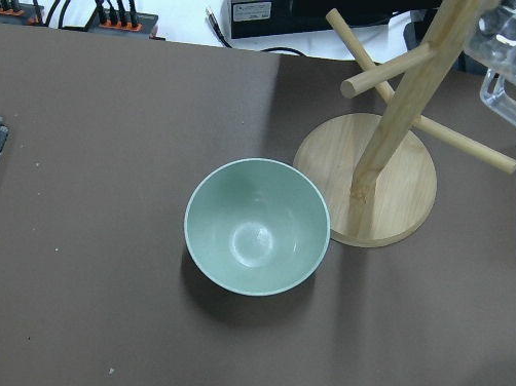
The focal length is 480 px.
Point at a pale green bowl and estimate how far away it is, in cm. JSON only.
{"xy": [258, 220], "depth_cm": 48.7}
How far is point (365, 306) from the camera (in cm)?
47.0
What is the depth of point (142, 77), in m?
0.552
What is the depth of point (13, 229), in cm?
50.3
